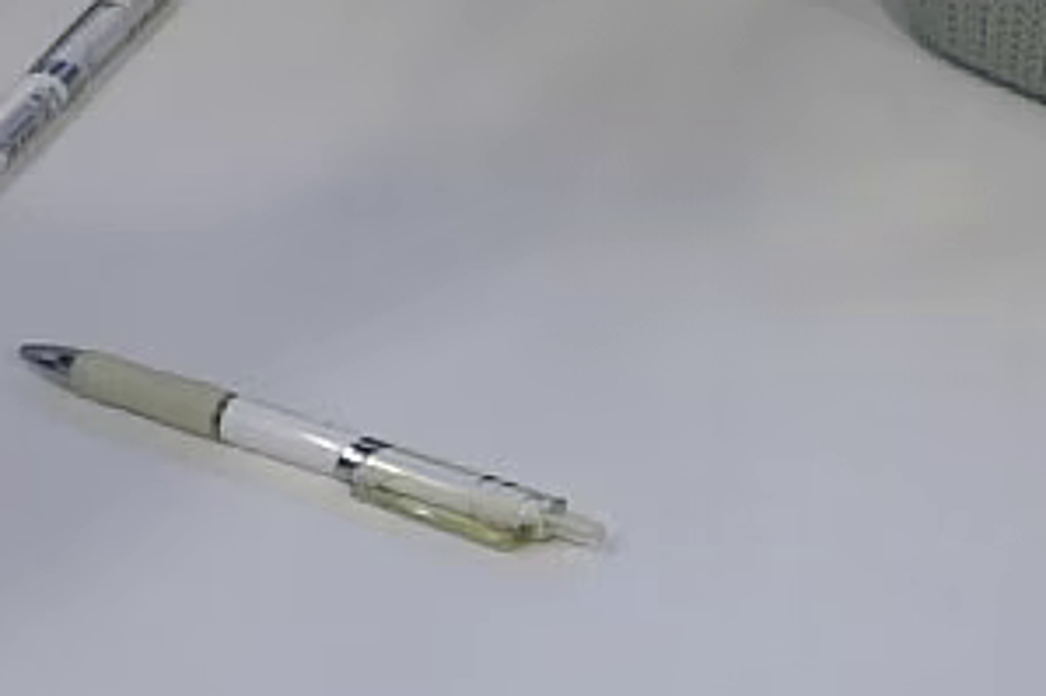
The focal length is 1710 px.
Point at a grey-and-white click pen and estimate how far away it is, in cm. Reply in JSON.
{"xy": [495, 512], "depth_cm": 39.7}
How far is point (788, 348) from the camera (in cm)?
44.5
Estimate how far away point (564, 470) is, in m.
0.416
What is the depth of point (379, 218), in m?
0.462
